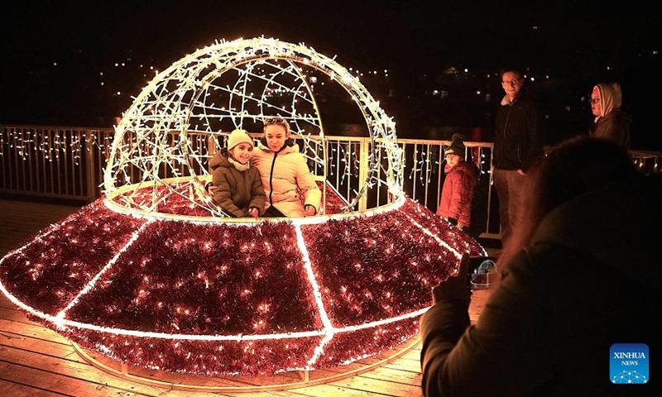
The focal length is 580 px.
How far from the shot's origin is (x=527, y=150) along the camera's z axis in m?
5.59

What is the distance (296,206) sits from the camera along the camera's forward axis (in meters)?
5.25

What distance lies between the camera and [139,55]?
88.7 ft

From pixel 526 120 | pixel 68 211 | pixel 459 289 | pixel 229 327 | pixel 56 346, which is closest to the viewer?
pixel 459 289

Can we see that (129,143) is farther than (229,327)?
Yes

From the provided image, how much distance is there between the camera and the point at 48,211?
8.83 meters

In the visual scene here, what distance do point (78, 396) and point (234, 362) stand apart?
3.12 feet

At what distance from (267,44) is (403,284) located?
189 cm

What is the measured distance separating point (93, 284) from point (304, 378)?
1379 mm

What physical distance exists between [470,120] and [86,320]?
28.5 m

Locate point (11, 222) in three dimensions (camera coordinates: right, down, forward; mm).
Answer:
(-4427, 326, 8055)

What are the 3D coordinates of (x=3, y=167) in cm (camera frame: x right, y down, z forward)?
(-550, -52, 979)

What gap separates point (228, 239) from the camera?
3.46m

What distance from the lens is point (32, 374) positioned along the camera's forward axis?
12.0 feet

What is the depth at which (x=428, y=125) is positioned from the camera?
27.6 meters

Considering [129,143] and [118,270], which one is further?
[129,143]

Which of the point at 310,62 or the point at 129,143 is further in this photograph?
the point at 129,143

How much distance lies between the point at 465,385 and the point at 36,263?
348cm

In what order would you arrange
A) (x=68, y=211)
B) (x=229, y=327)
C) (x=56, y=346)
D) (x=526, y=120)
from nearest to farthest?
(x=229, y=327) → (x=56, y=346) → (x=526, y=120) → (x=68, y=211)

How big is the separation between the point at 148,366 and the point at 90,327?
16.0 inches

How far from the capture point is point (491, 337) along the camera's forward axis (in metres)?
1.10

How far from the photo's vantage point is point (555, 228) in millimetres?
1067

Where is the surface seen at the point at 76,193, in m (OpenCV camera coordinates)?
(-4.75, -0.09, 10.88)
